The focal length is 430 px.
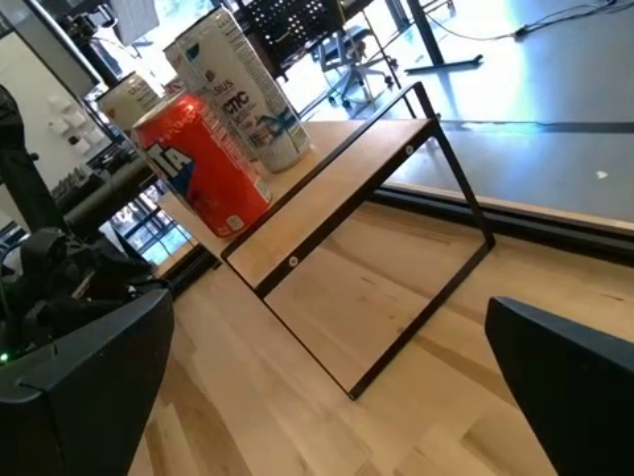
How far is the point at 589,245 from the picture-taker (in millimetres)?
355

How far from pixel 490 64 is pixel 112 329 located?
3344mm

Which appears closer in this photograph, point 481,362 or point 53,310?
point 481,362

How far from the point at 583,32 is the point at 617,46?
0.39 meters

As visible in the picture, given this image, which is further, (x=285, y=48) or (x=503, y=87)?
(x=503, y=87)

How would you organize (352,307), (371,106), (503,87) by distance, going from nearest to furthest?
(352,307) < (503,87) < (371,106)

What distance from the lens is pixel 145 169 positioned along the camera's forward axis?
3.440 ft

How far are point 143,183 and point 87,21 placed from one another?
0.49 meters

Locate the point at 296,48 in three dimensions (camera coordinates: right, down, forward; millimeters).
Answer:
(-119, -1067, 2402)

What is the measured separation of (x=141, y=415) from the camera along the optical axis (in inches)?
3.42

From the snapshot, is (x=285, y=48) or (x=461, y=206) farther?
(x=285, y=48)

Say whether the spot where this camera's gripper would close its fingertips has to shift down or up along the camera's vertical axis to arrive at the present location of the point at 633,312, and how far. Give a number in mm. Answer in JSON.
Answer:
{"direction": "down", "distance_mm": 33}

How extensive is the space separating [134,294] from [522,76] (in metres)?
2.68

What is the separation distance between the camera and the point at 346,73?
11.279 ft

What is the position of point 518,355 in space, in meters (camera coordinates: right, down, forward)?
(0.045, 0.026, 0.097)

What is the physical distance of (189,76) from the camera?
0.39 meters

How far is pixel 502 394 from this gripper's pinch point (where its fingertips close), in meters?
0.25

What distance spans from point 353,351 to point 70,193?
0.91 metres

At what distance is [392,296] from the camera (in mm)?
439

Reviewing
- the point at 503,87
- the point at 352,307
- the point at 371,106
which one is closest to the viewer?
the point at 352,307

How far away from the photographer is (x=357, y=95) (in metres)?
3.43

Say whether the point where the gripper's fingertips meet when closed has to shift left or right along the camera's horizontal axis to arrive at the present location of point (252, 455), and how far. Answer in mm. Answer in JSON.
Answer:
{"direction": "left", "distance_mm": 64}

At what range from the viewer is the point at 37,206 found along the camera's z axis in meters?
0.60

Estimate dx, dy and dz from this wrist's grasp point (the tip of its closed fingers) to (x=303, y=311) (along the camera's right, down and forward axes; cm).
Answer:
(-2.3, 6.7, 38.9)

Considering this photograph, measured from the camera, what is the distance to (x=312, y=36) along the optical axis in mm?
2414

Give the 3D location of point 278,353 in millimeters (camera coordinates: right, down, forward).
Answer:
(-43, 126, 465)

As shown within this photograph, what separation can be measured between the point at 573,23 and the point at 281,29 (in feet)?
6.17
